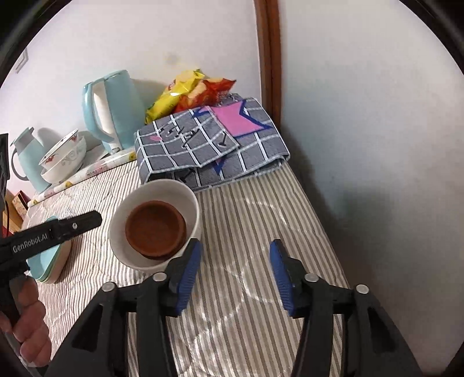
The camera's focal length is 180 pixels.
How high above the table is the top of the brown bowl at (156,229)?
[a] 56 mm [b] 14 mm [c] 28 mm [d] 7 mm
[a] 56 mm
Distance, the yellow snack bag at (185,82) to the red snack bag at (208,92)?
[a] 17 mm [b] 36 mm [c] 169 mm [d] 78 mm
[d] 78 mm
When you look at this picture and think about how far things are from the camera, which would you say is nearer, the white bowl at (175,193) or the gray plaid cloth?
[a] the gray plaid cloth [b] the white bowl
[b] the white bowl
